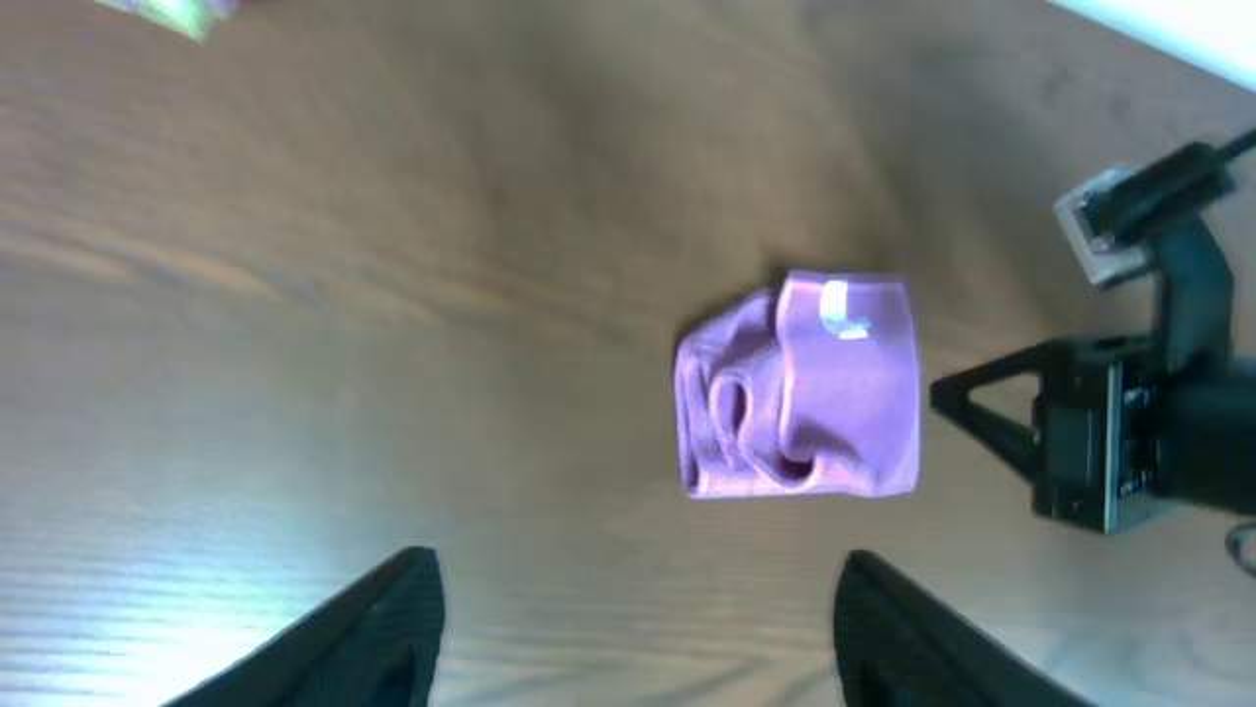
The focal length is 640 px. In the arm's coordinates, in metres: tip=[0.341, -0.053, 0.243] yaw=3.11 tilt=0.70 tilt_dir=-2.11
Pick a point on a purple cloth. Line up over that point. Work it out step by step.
Purple cloth: pixel (795, 366)
Going straight down, the gripper lands at: (444, 484)
Offset right in the image: about 0.200 m
Offset up in the image: about 0.068 m
Image right, in the arm's axes = (cos(yaw), sin(yaw)) = (cos(3.11), sin(3.11)) = (-1.000, 0.032)
Image up, in the arm's axes = (-sin(yaw), cos(yaw)) = (-0.032, -1.000)
Move = offset right * image right + offset up * image up = 0.200 * (-1.000, 0.032) + 0.068 * (-0.032, -1.000) = (-0.202, -0.062) m
Target = tip + move = (0.341, -0.053) + (-0.202, -0.062) = (0.139, -0.115) m
Distance to move = sqrt((-0.202)^2 + (-0.062)^2) = 0.211 m
Already lined up (within 0.02 m)? 0.211 >= 0.02, so no
